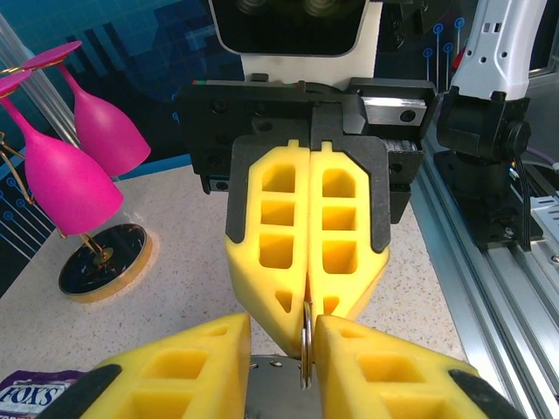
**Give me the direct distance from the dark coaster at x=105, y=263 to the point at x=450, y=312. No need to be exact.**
~50 centimeters.

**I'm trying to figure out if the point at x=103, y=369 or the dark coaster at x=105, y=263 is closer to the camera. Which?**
The point at x=103, y=369.

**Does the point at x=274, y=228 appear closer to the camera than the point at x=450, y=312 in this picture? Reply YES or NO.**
YES.

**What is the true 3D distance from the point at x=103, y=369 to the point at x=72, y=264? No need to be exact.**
~60 centimeters.

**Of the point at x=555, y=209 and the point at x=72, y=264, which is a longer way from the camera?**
The point at x=72, y=264.

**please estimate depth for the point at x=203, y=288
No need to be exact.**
~48 centimeters.

